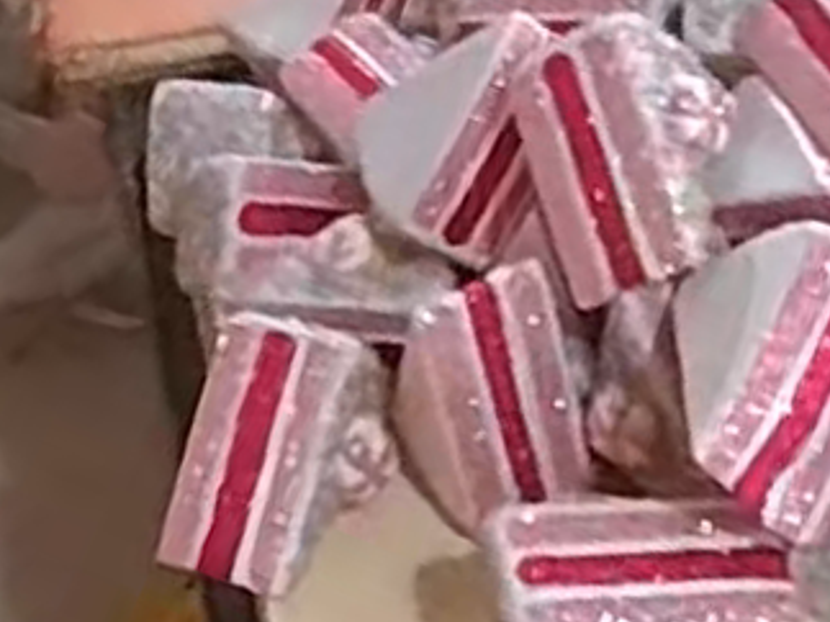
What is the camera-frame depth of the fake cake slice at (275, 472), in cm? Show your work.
Edge pixels: (330, 328), (252, 595)
Real size parallel to the image plane ≈ 9.3 cm
Size in pixels = √((330 − 252)² + (595 − 328)²) = 278 px
Focal length ≈ 1620 px
Depth = focal length × real size / size in pixels = 1620 × 9.3 / 278 = 54.2 cm
